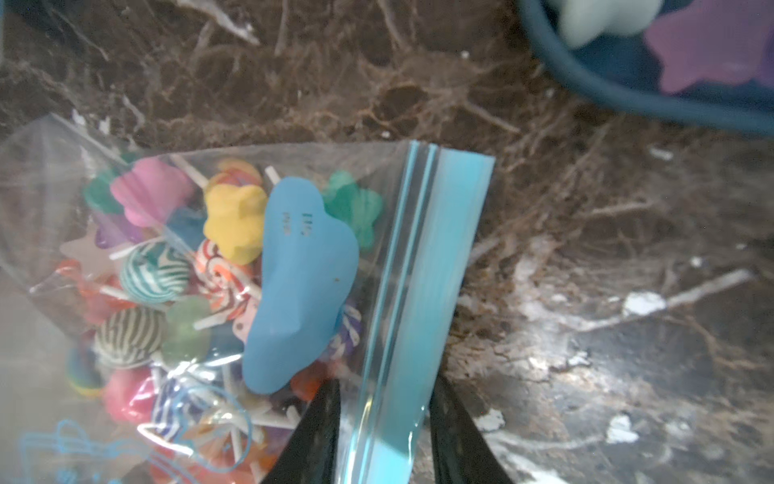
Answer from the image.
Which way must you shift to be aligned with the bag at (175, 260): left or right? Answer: Left.
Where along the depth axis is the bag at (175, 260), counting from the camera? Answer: 0.092 metres.
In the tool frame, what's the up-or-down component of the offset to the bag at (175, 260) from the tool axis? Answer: Up: 0.041 metres.
